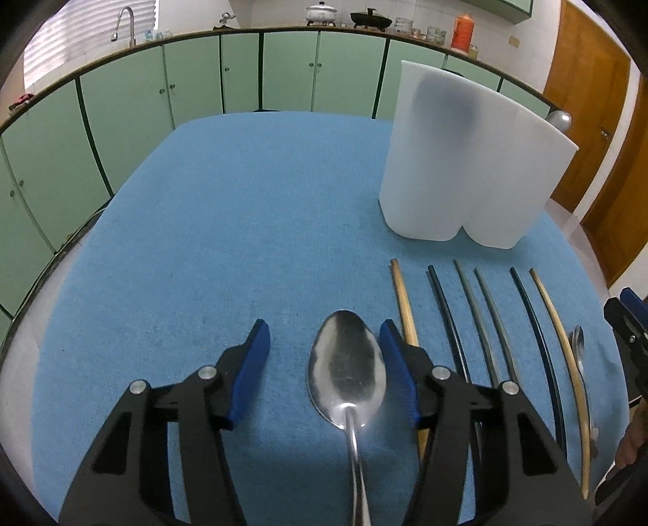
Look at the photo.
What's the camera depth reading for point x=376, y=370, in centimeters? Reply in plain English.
The camera is separated from point x=376, y=370 by 10.3cm.
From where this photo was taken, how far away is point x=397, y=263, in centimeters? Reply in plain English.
The camera is separated from point x=397, y=263 by 16.1cm.
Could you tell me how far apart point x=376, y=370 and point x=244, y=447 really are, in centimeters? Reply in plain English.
The distance separating point x=376, y=370 and point x=244, y=447 is roughly 7.2cm.
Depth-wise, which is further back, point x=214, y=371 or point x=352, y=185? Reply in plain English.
Checking point x=214, y=371 against point x=352, y=185, the farther from the camera turns out to be point x=352, y=185.
